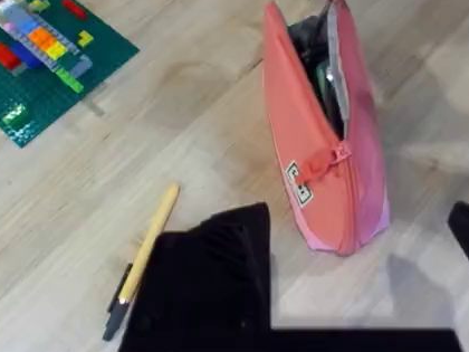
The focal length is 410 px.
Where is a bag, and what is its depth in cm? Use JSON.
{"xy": [307, 112], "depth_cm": 31.2}
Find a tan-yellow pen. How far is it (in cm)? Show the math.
Pixel: (118, 308)
Opposite edges: (105, 338), (176, 183)
Size in the image = √((176 - 105)² + (338 - 183)²) = 170 px
Physical size ≈ 14.5 cm
Depth = focal length · physical size / size in the image = 410 · 14.5 / 170 = 35.0 cm
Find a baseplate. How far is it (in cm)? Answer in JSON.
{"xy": [34, 93], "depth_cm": 42.9}
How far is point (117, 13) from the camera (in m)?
0.475
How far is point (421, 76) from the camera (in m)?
0.429
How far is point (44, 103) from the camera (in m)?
0.425
